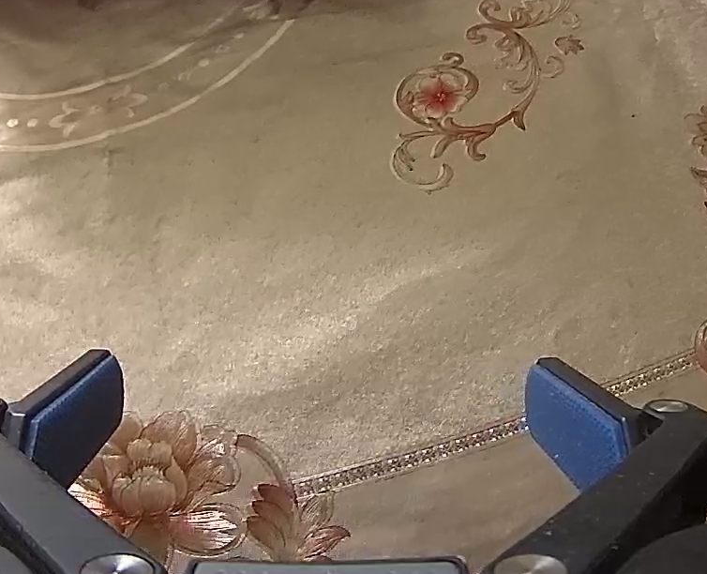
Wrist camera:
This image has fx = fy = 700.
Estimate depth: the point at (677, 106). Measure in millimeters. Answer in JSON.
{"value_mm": 271}
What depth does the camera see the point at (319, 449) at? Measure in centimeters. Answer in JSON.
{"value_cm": 21.8}
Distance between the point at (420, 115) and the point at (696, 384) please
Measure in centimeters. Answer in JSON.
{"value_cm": 14.8}
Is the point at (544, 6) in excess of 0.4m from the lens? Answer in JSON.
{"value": false}
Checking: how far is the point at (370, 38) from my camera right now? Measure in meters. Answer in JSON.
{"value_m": 0.291}
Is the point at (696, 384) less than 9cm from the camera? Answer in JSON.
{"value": false}
